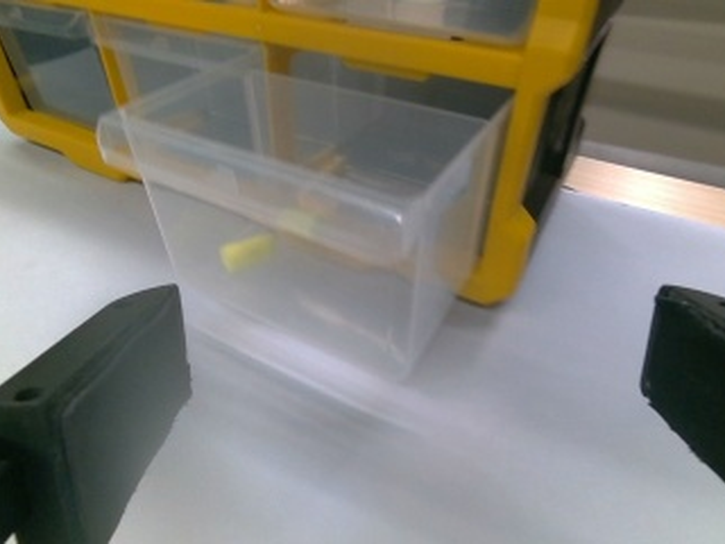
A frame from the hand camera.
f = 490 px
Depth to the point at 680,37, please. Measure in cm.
I'd say 114.6 cm.
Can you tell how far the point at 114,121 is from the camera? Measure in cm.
About 16.3 cm.
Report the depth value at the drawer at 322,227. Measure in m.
Roughly 0.136 m from the viewpoint.
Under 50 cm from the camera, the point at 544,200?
yes
